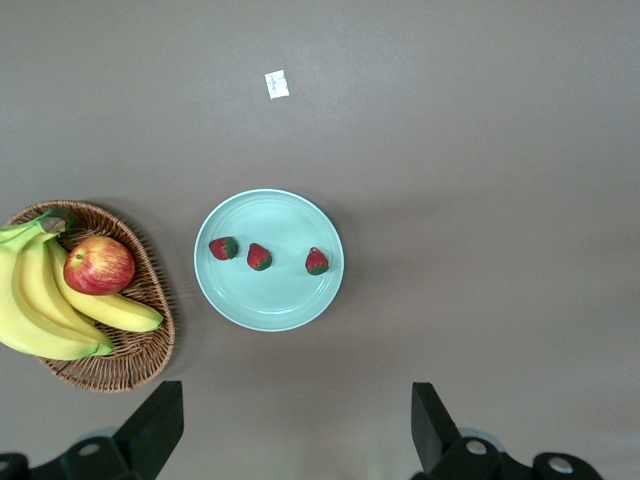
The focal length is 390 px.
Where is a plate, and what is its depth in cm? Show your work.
Location: (271, 301)
Edges: (194, 260), (344, 260)
Apparent size = 344 - 194 = 150 px
Actual size: about 19.8 cm
Depth = focal length * actual size / apparent size = 390 * 19.8 / 150 = 51.5 cm
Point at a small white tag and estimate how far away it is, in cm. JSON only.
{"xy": [277, 84], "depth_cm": 47.7}
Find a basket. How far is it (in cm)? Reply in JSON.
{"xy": [120, 364], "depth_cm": 56.2}
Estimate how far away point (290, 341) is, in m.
0.571
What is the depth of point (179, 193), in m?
0.512
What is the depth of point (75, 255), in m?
0.464
